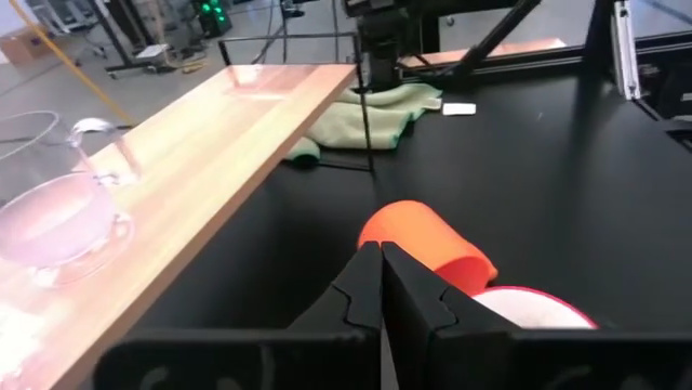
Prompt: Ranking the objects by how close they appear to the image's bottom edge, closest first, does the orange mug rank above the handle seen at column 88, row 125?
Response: yes

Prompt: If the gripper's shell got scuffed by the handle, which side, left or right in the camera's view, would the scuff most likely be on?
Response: left

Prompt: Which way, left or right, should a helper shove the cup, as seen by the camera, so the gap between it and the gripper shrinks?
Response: right

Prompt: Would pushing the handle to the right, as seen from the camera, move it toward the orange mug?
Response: yes

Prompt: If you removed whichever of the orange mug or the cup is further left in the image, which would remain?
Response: the orange mug

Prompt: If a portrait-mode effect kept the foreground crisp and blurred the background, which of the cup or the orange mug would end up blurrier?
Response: the orange mug

